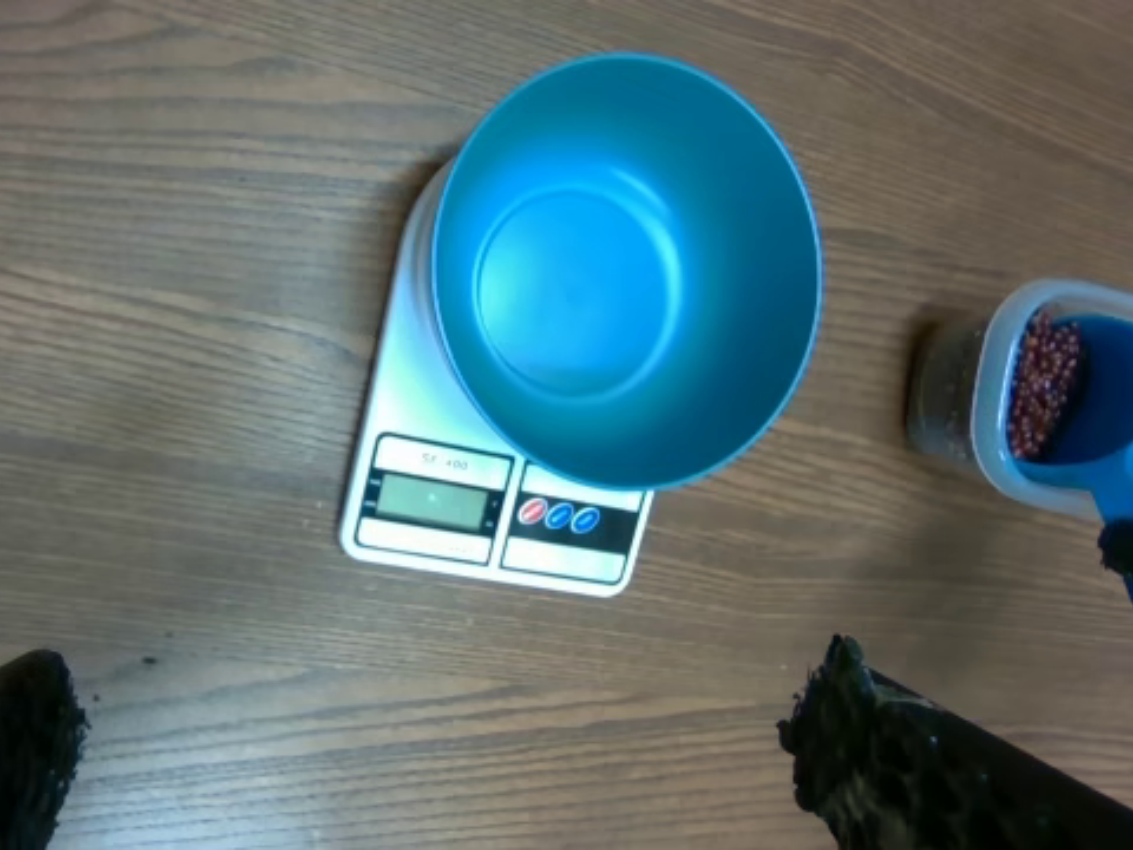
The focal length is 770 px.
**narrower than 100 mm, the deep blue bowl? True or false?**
False.

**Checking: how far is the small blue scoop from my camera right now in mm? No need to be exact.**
387 mm.

